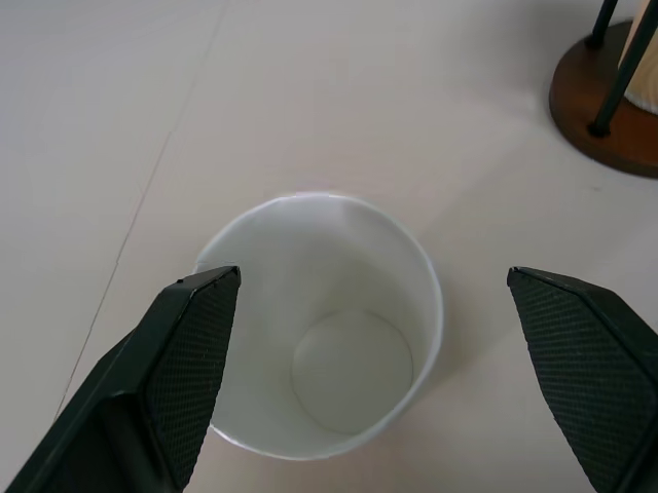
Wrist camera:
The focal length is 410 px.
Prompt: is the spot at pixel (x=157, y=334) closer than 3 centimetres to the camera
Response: Nope

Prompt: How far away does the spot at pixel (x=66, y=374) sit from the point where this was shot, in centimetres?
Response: 22.2 centimetres

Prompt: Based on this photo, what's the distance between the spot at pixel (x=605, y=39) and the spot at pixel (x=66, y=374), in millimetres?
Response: 359 millimetres

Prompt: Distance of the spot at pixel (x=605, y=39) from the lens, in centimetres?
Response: 23.0 centimetres

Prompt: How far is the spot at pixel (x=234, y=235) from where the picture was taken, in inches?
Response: 5.2 inches

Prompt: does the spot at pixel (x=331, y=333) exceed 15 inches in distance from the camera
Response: Nope

